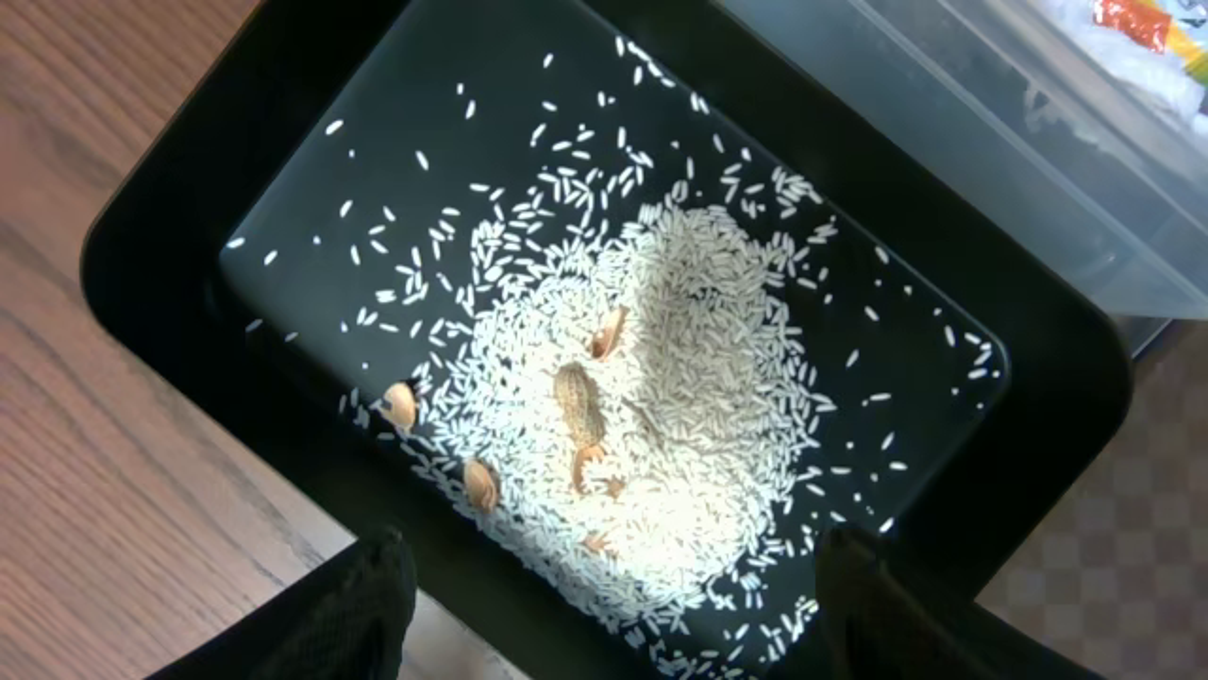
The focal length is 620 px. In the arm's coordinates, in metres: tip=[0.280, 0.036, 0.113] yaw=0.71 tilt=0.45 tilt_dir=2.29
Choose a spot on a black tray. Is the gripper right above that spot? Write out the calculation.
Black tray: at (157, 291)
Spot straight below the gripper: (606, 436)
Error right in the image ≈ -0.149 m
Error up in the image ≈ 0.048 m
Image right, in the arm's axes = (cos(yaw), sin(yaw)) = (cos(0.71), sin(0.71)) = (0.758, 0.652)
Image up, in the arm's axes = (-sin(yaw), cos(yaw)) = (-0.652, 0.758)
Move = error right × image right + error up × image up = -0.149 × (0.758, 0.652) + 0.048 × (-0.652, 0.758) = (-0.144, -0.061) m
Target = tip + move = (0.280, 0.036) + (-0.144, -0.061) = (0.136, -0.025) m
Distance to move = √((-0.144)² + (-0.061)²) = 0.156 m
Lined up (within 0.02 m)? 0.156 ≥ 0.02, so no
